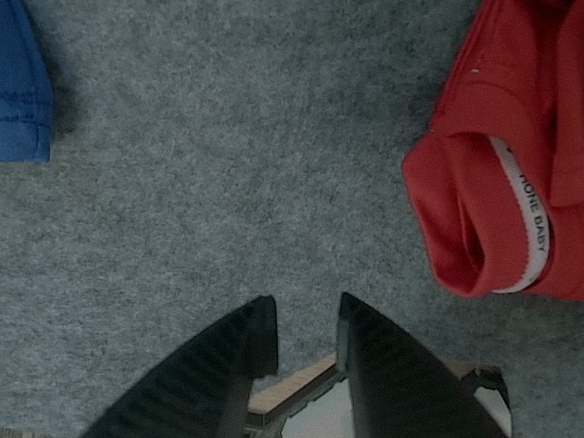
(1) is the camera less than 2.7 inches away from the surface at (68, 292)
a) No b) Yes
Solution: a)
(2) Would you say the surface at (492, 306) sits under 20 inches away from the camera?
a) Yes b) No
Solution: a)
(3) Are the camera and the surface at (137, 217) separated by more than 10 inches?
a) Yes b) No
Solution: b)
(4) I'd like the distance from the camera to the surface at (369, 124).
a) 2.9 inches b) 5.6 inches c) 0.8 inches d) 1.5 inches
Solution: b)
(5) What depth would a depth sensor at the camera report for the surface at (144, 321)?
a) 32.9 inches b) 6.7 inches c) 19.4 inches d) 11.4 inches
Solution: b)
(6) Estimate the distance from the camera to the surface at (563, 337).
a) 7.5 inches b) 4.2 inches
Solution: a)
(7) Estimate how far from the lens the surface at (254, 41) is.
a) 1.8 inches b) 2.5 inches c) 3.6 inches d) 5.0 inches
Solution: d)
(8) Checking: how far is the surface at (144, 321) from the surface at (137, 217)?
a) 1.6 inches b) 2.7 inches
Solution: a)
